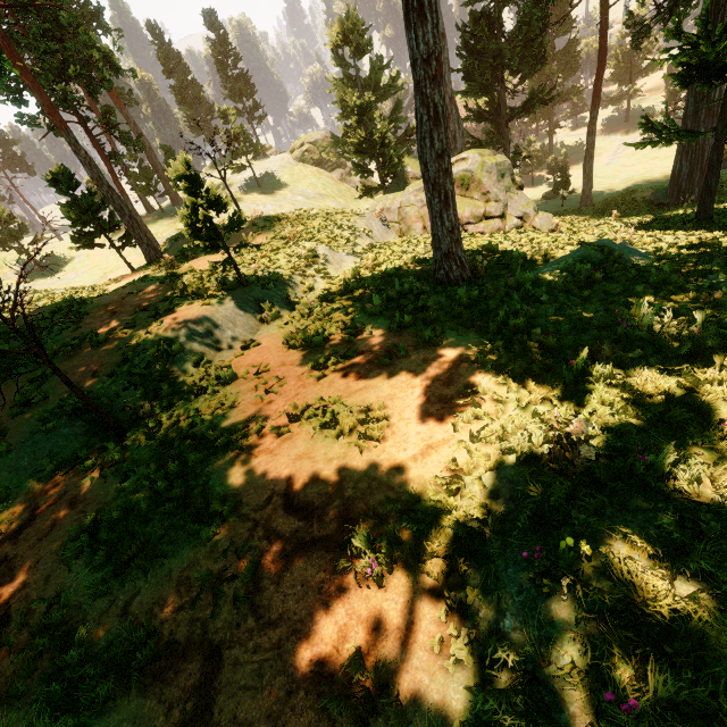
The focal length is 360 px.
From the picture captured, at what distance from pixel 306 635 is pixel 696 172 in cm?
3160

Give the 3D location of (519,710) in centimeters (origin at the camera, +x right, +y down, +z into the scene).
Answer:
(97, 215, 225)

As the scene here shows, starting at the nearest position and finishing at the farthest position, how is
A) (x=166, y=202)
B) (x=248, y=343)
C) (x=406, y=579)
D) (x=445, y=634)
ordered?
(x=445, y=634) → (x=406, y=579) → (x=248, y=343) → (x=166, y=202)

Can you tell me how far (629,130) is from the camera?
182 ft

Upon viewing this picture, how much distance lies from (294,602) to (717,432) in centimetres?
468

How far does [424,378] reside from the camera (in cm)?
641

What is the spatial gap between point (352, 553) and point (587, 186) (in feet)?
124

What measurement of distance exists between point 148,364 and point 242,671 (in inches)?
290

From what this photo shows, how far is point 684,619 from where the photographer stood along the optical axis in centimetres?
227

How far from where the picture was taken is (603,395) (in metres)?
4.71

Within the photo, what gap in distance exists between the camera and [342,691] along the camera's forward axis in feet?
10.2

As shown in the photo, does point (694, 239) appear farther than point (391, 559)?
Yes

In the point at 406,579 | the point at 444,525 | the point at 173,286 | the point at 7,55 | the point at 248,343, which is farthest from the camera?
the point at 7,55

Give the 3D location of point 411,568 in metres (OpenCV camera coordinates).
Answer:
(0.50, 2.12, 3.76)

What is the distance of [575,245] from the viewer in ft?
41.8

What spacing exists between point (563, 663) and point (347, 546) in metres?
2.34

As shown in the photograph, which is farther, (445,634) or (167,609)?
(167,609)

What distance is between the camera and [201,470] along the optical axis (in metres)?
5.90

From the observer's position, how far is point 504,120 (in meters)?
30.8

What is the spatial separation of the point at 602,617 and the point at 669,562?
647 mm

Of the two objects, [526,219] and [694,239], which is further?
[526,219]

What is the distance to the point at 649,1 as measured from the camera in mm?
65500

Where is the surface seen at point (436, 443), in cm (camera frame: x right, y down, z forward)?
(103, 113, 511)
